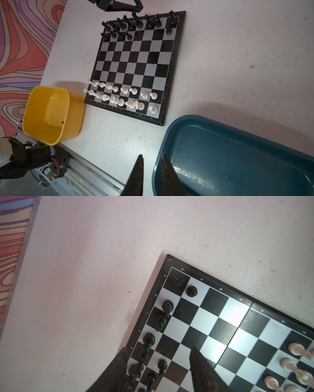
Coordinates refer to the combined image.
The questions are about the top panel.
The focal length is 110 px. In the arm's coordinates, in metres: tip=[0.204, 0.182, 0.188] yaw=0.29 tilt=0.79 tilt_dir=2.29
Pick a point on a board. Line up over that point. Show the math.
Board: pixel (134, 68)
Spot straight below the gripper: (179, 138)
Offset right in the picture ≈ -0.113 m
Offset up in the picture ≈ 0.178 m
Picture right, in the arm's axes = (cos(yaw), sin(yaw)) = (cos(0.29), sin(0.29)) = (0.958, 0.286)
Picture up, in the arm's axes = (-sin(yaw), cos(yaw)) = (-0.286, 0.958)
Move = offset right * picture right + offset up * picture up = -0.113 * (0.958, 0.286) + 0.178 * (-0.286, 0.958) = (-0.159, 0.138) m
New position = tip + move = (0.204, 0.182) + (-0.159, 0.138) = (0.045, 0.320) m
Distance to move = sqrt((-0.159)^2 + 0.138^2) = 0.211 m
Already lined up (within 0.02 m)? 0.211 >= 0.02, so no
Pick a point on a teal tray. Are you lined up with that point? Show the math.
Teal tray: pixel (238, 161)
Spot straight below the gripper: (179, 138)
Offset right in the picture ≈ 0.106 m
Offset up in the picture ≈ -0.035 m
Picture right, in the arm's axes = (cos(yaw), sin(yaw)) = (cos(0.29), sin(0.29)) = (0.958, 0.286)
Picture up, in the arm's axes = (-sin(yaw), cos(yaw)) = (-0.286, 0.958)
Move = offset right * picture right + offset up * picture up = 0.106 * (0.958, 0.286) + (-0.035) * (-0.286, 0.958) = (0.112, -0.003) m
New position = tip + move = (0.204, 0.182) + (0.112, -0.003) = (0.316, 0.179) m
Distance to move = sqrt(0.112^2 + (-0.003)^2) = 0.112 m
Lined up (within 0.02 m)? 0.112 >= 0.02, so no
